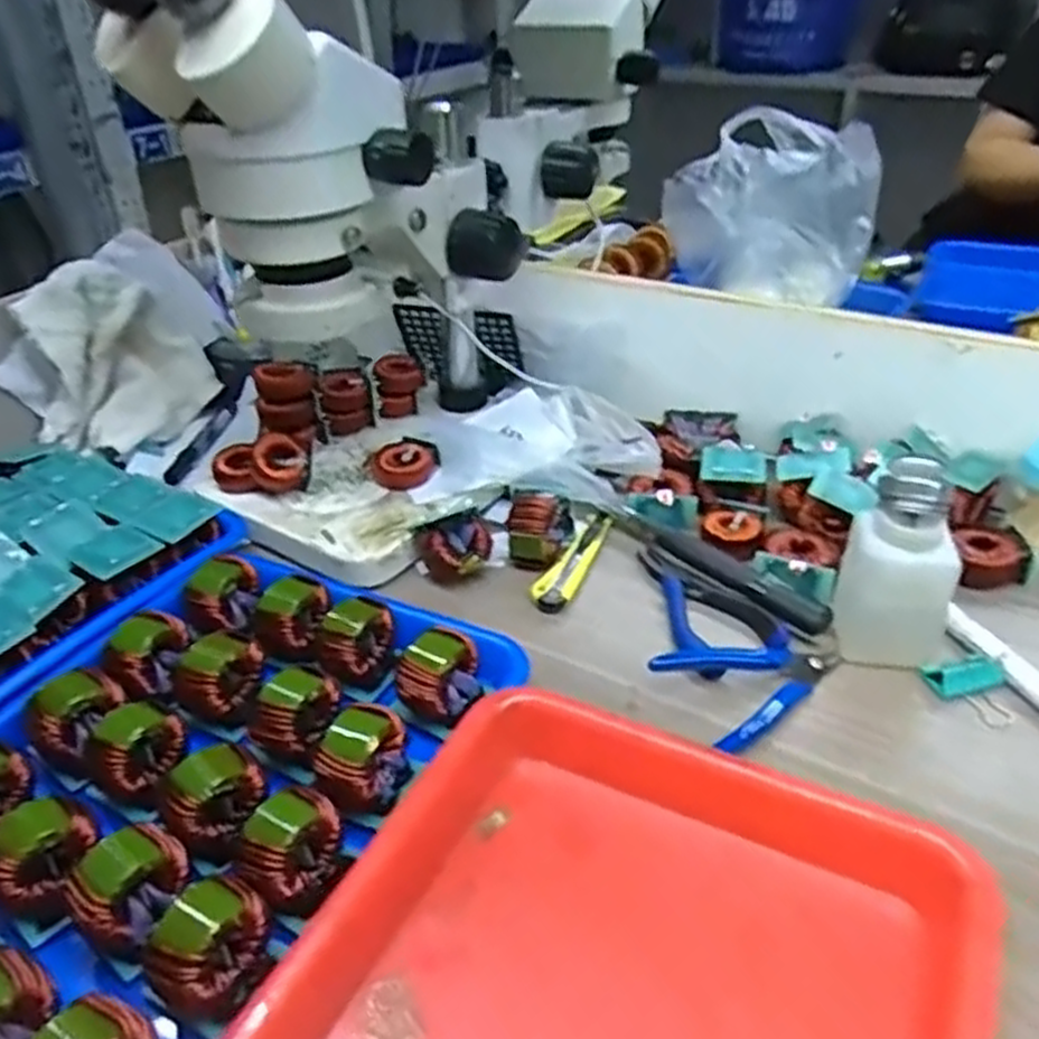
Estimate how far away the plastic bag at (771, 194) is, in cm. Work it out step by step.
Edges: (660, 207), (877, 207)
True size across the view ≈ 22.5 cm
Size in pixels = 877 − 660 = 217 px
Focal length ≈ 870 px
Depth = focal length × true size / size in pixels = 870 × 22.5 / 217 = 90.2 cm
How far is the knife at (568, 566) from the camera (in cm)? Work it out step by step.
Edges: (612, 519), (536, 607)
True size across the view ≈ 8.2 cm
Size in pixels = √((612 − 536)² + (607 − 519)²) = 116 px
Depth = focal length × true size / size in pixels = 870 × 8.2 / 116 = 61.5 cm
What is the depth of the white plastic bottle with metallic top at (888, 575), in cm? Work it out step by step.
Edges: (925, 457), (873, 665)
True size across the view ≈ 12.5 cm
Size in pixels = √((925 − 873)² + (665 − 457)²) = 214 px
Depth = focal length × true size / size in pixels = 870 × 12.5 / 214 = 50.8 cm
